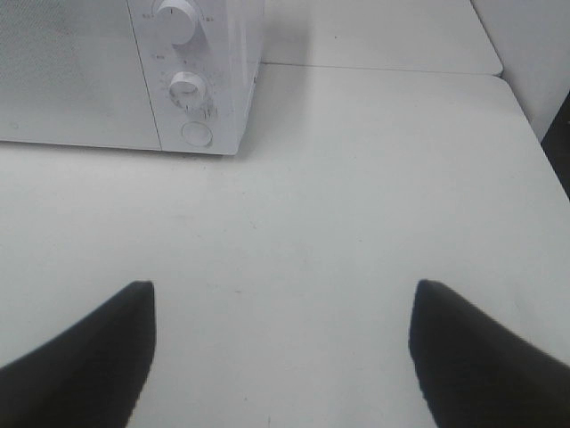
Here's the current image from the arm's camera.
(1) Looking at the picture, what's the actual width of the round button at <197, 134>, in centimeters? Reply in plain English.
Solution: 3.5cm
(2) How far away does the microwave sit from the point where this was shot, in centimeters? Reply in plain English.
Solution: 46.5cm or so.
